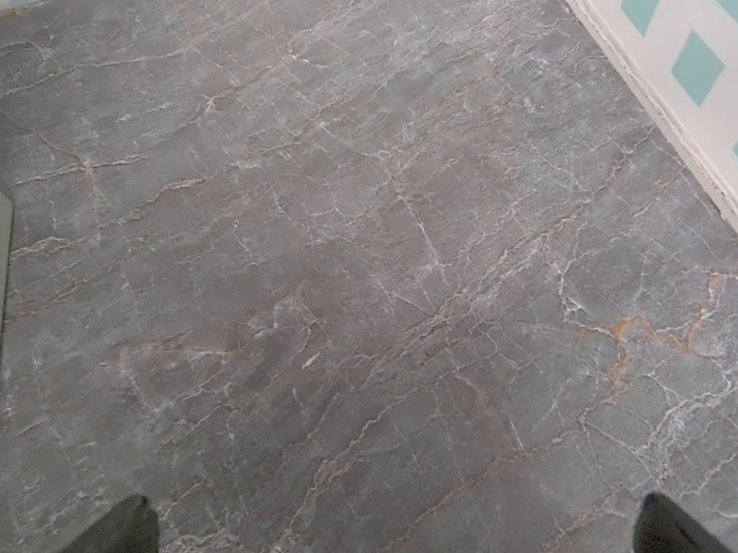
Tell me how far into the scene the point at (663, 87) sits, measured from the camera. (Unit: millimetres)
About 293 millimetres from the camera.
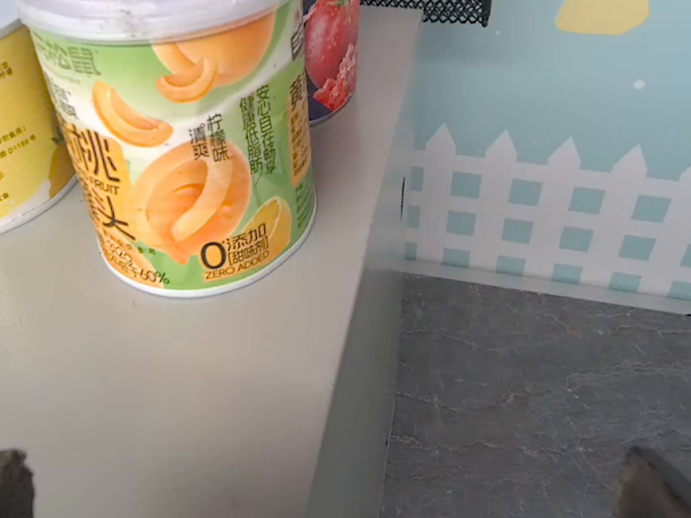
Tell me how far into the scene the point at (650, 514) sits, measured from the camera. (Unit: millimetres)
About 94 millimetres from the camera.
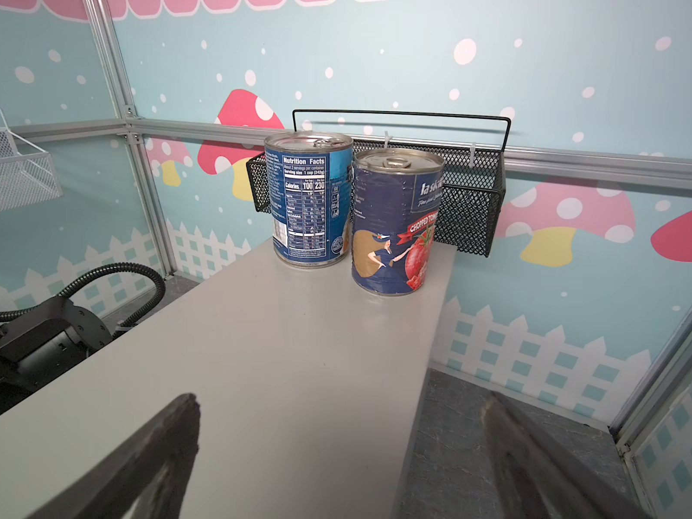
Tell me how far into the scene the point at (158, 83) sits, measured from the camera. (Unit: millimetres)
About 682 millimetres from the camera.
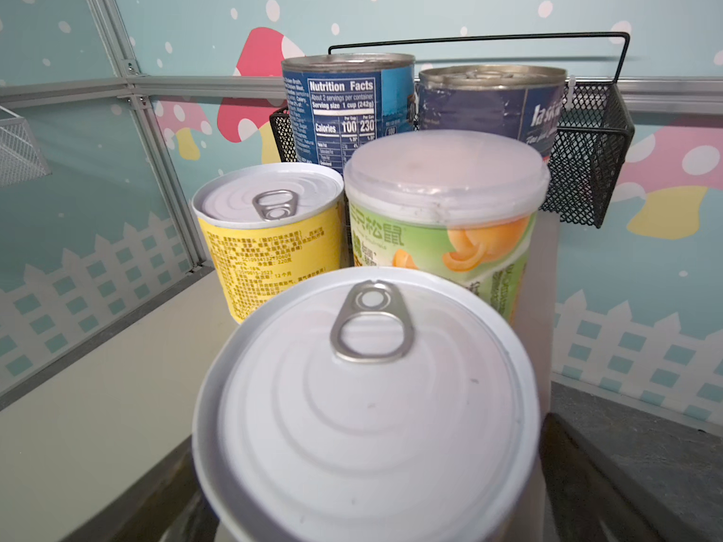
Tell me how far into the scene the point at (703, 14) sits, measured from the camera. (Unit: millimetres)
About 283 millimetres from the camera.
